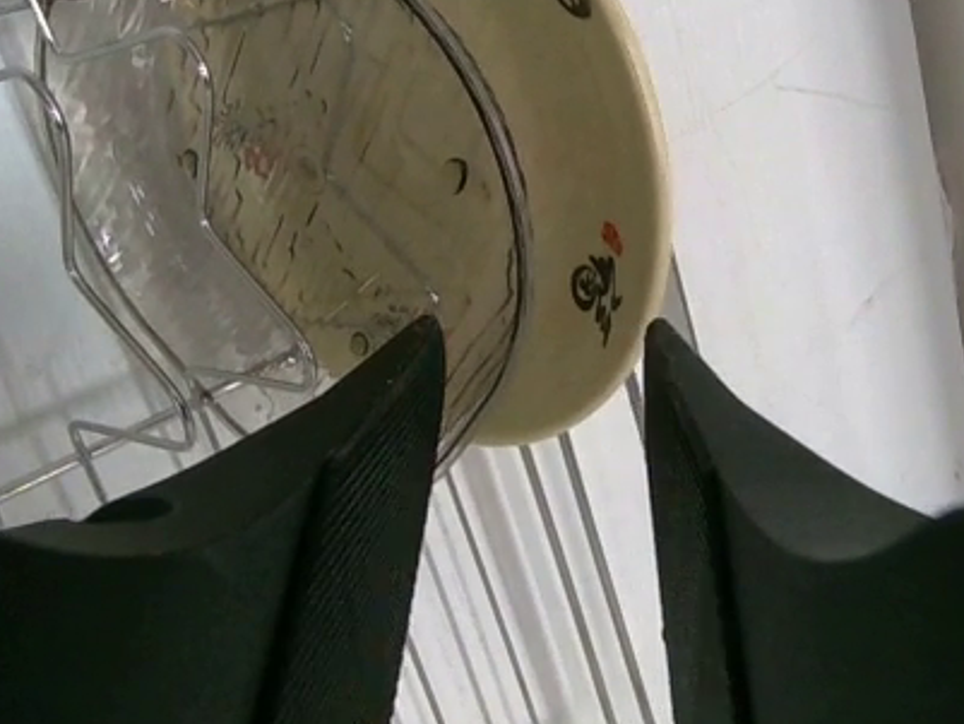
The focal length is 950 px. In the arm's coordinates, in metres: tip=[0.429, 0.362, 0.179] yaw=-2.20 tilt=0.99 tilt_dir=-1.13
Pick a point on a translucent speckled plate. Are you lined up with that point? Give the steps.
Translucent speckled plate: at (296, 164)
Going straight down, the gripper lands at: (287, 269)
Offset right in the image ≈ -0.003 m
Offset up in the image ≈ 0.028 m
Image right, in the arm's axes = (cos(yaw), sin(yaw)) = (cos(-2.20), sin(-2.20)) = (-0.589, -0.808)
Image up, in the arm's axes = (-sin(yaw), cos(yaw)) = (0.808, -0.589)
Move = offset right · image right + offset up · image up = -0.003 · (-0.589, -0.808) + 0.028 · (0.808, -0.589) = (0.024, -0.014) m
Target = tip + move = (0.429, 0.362) + (0.024, -0.014) = (0.453, 0.348) m
Distance to move = √(0.024² + (-0.014)²) = 0.028 m
Lined up (within 0.02 m)? 0.028 ≥ 0.02, so no
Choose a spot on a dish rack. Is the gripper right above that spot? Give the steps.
Dish rack: at (525, 698)
Going straight down, the gripper lands at: (287, 269)
Offset right in the image ≈ 0.103 m
Offset up in the image ≈ -0.175 m
Image right, in the arm's axes = (cos(yaw), sin(yaw)) = (cos(-2.20), sin(-2.20)) = (-0.589, -0.808)
Image up, in the arm's axes = (-sin(yaw), cos(yaw)) = (0.808, -0.589)
Move = offset right · image right + offset up · image up = 0.103 · (-0.589, -0.808) + (-0.175) · (0.808, -0.589) = (-0.202, 0.020) m
Target = tip + move = (0.429, 0.362) + (-0.202, 0.020) = (0.227, 0.382) m
Distance to move = √((-0.202)² + 0.020²) = 0.203 m
Lined up (within 0.02 m)? 0.203 ≥ 0.02, so no
